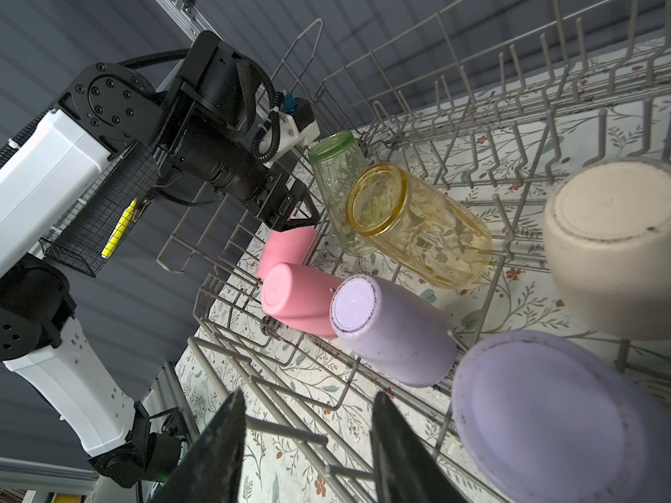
Input: Turned upside down, would this picture show the lilac cup located at [394, 329] on the gripper's left?
Output: yes
Input: If the lilac cup located at [394, 329] is nudged a bit to the left in the camera view, does the horizontal gap between it and the pink cup located at [290, 245] shrink?
Output: yes
Input: If the lilac cup located at [394, 329] and the pink opaque plastic tumbler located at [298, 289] were towed in a line straight toward the camera, would the pink opaque plastic tumbler be in front?
Output: no
Input: Suppose you list the objects from nearest to farthest relative to the camera. Is the lilac cup located at [394, 329] listed earlier than the pink cup located at [290, 245]?
Output: yes
